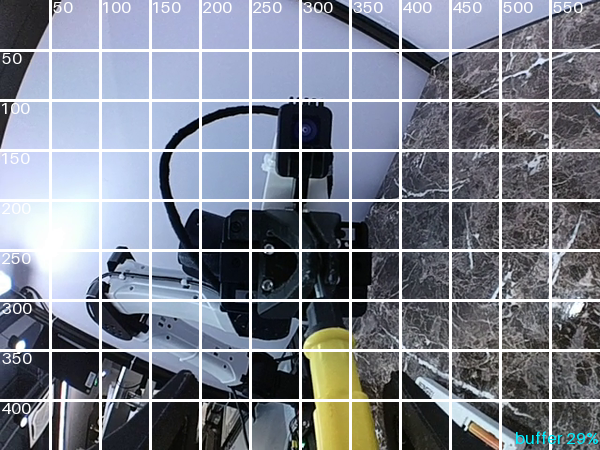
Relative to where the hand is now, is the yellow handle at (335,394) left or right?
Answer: Right, no doubt.
